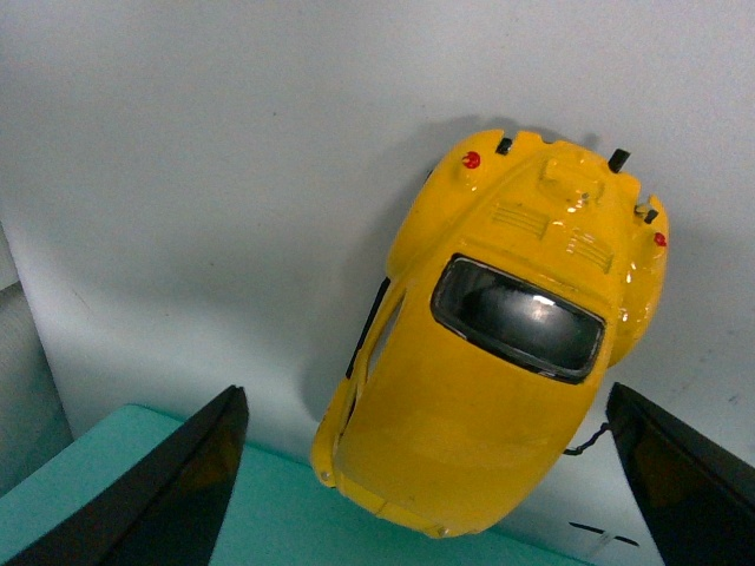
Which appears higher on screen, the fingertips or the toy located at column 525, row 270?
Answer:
the toy located at column 525, row 270
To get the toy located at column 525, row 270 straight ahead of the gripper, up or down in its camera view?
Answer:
up
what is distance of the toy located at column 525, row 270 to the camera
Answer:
roughly 2.9 inches
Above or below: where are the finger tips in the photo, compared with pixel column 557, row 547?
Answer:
above
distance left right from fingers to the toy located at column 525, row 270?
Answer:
right: 0.6 inches
